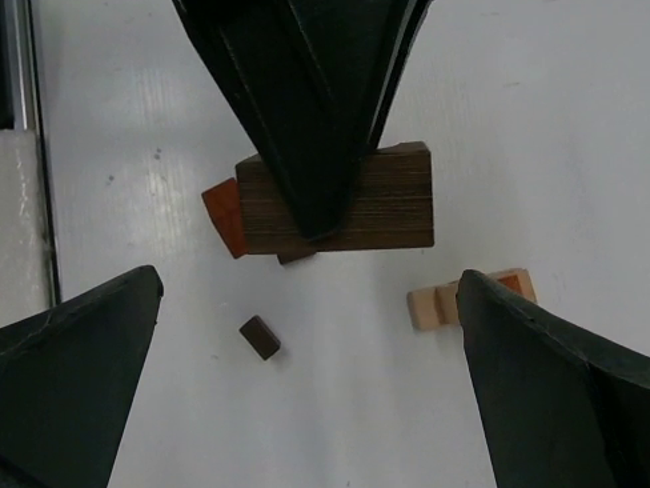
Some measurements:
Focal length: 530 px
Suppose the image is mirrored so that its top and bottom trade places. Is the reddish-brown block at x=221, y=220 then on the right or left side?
Left.
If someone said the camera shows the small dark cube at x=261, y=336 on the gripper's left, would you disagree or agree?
Agree.
